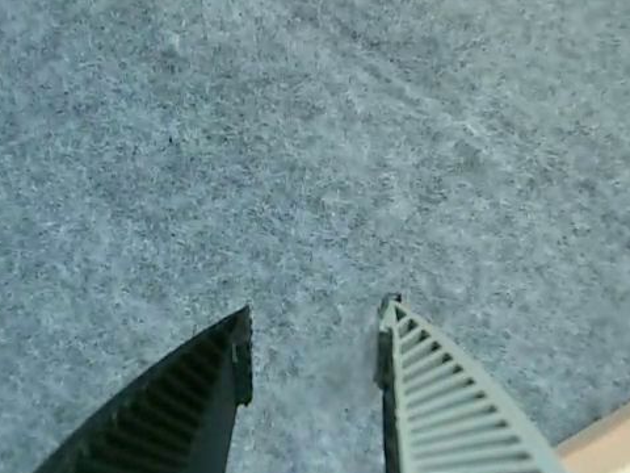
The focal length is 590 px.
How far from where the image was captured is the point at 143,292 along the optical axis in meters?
0.16

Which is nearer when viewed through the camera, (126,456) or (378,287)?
(126,456)

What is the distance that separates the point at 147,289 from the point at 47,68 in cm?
6.9

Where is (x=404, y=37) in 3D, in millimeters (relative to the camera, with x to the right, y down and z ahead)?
(26, -57, 172)

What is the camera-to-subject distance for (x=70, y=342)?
0.530 ft

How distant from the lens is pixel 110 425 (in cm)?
9.1

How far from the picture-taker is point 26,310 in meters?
0.16

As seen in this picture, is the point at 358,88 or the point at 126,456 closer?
the point at 126,456

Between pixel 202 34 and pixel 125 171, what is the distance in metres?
0.04

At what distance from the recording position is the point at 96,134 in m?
0.17

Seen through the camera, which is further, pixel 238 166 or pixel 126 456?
pixel 238 166

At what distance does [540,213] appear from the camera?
171 millimetres

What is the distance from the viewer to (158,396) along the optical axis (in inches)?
3.89

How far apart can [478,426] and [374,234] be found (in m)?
0.08

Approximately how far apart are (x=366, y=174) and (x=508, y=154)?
0.04m

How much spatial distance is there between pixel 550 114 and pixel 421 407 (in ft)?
0.36

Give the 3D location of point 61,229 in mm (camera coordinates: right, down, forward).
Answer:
(-71, -2, 164)

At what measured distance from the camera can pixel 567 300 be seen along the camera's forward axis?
170mm

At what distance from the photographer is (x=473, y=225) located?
0.557 feet

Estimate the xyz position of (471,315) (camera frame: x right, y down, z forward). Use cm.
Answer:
(4.4, 2.2, 16.8)
